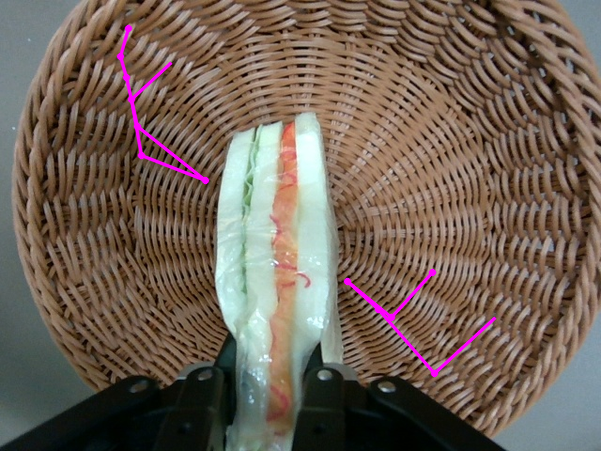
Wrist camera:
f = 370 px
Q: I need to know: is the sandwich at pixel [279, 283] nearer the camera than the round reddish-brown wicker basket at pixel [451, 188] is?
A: Yep
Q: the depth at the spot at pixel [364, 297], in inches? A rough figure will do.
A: The camera is 9 in from the spot at pixel [364, 297].
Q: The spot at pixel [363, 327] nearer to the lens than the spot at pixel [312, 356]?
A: Nope
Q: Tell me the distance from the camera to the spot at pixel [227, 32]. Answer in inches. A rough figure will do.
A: The spot at pixel [227, 32] sits about 7 in away.
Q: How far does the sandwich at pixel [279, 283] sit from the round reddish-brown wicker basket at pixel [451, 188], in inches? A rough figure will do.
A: About 5 in apart.
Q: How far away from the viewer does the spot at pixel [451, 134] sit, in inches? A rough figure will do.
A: Somewhere near 8 in.
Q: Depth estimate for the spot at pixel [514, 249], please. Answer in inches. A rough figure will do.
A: That's 8 in.
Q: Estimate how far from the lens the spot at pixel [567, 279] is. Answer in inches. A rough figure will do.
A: The depth is 7 in.
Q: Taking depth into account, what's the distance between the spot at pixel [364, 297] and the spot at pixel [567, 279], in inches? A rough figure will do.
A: My estimate is 4 in.
